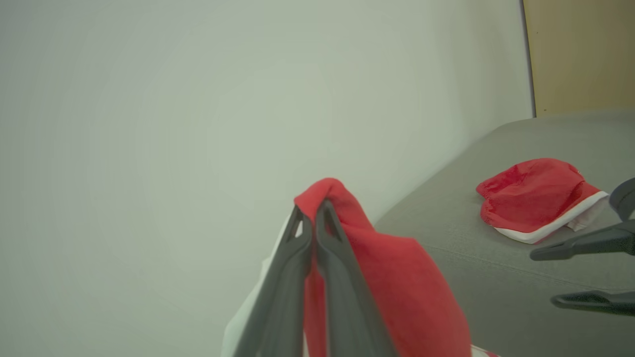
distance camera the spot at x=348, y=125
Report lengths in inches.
27.3
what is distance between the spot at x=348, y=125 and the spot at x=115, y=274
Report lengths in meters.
0.633
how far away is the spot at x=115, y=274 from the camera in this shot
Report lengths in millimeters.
417
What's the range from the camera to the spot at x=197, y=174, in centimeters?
48.1
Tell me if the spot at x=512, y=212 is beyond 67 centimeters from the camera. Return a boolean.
false
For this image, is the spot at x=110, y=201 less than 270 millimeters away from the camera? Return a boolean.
false
